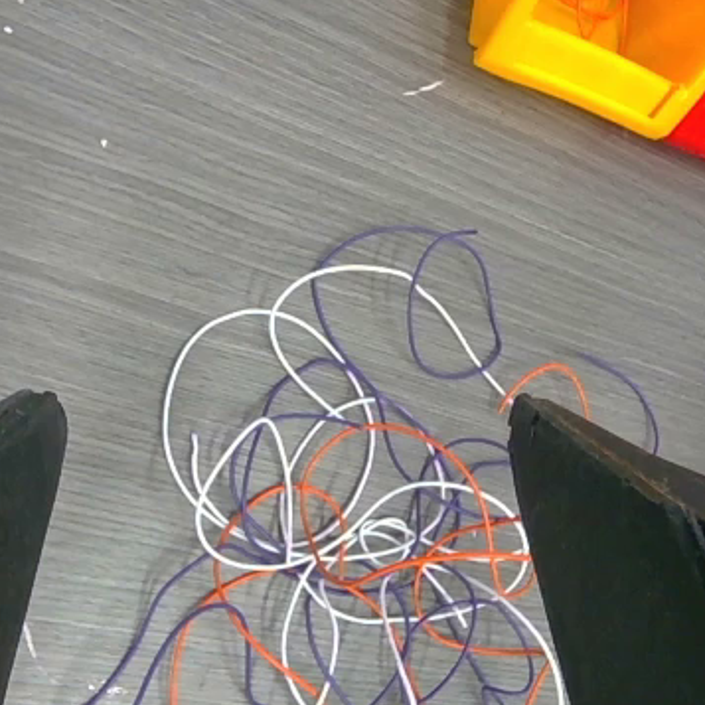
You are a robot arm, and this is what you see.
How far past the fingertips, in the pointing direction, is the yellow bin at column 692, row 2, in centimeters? About 29.0 cm
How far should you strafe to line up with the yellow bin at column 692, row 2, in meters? Right: 0.203 m
